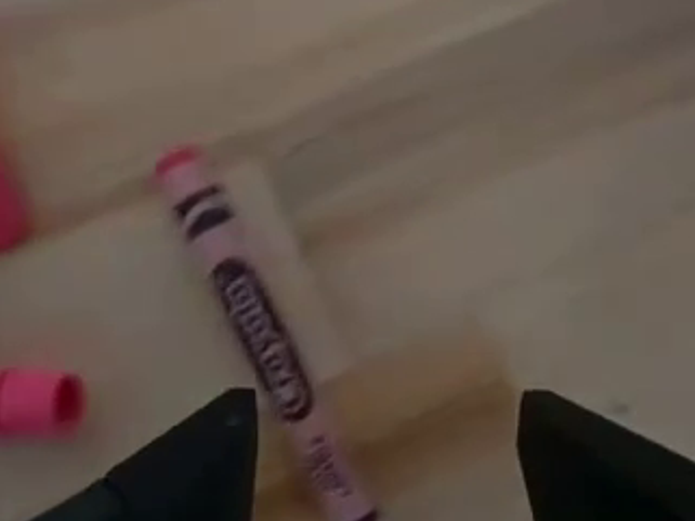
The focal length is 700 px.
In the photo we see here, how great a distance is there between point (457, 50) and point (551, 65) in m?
0.018

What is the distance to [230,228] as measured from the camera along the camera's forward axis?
123mm

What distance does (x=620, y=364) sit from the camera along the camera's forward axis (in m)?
0.132

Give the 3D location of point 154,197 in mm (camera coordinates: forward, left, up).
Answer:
(123, 34, 11)

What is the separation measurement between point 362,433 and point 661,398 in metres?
0.058

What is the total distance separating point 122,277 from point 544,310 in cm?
7.7

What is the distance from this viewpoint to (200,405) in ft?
0.399

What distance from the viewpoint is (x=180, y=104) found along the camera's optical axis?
124 mm

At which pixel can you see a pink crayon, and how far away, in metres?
(278,349), 0.123 metres

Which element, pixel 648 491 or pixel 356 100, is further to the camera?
pixel 356 100

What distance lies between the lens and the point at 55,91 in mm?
121

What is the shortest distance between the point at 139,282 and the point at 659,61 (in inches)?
4.13

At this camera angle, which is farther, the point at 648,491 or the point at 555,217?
the point at 555,217

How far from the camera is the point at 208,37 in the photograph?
12.5 centimetres

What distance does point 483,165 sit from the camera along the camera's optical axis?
13.1 cm

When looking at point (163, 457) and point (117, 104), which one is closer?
point (163, 457)

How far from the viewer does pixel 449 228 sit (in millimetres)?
129

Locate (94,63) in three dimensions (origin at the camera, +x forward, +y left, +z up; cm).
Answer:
(12.3, 4.4, 3.4)
